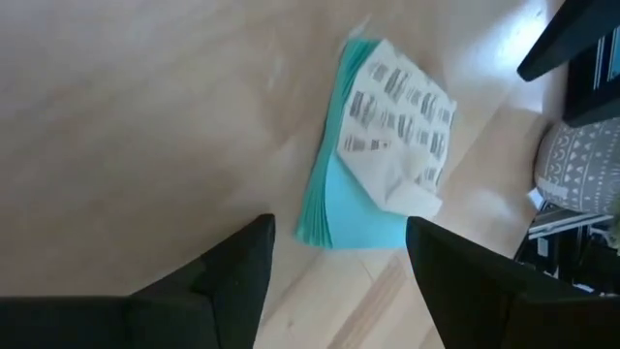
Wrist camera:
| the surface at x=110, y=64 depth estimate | 6.8 cm |
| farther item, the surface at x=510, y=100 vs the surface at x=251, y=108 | The surface at x=510, y=100 |
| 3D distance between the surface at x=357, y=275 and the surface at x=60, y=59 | 12.9 cm |
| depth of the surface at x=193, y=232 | 8.9 cm |
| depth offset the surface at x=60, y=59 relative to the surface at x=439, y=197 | -11.0 cm |
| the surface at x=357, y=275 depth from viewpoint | 14.4 cm |
